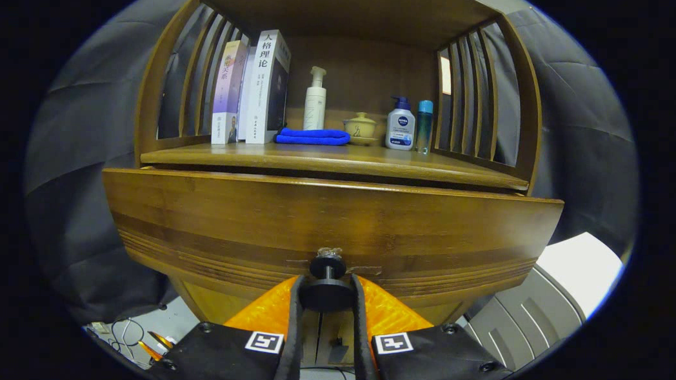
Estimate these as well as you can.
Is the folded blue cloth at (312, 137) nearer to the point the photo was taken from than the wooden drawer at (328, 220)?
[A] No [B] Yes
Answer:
[A]
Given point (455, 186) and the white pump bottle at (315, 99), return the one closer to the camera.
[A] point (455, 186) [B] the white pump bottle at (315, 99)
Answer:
[A]
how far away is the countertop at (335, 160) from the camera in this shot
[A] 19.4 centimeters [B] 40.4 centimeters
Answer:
[A]
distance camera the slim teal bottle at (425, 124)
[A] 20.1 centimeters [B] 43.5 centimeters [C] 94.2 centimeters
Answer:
[B]
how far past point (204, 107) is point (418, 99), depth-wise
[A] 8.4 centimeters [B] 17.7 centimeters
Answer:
[B]
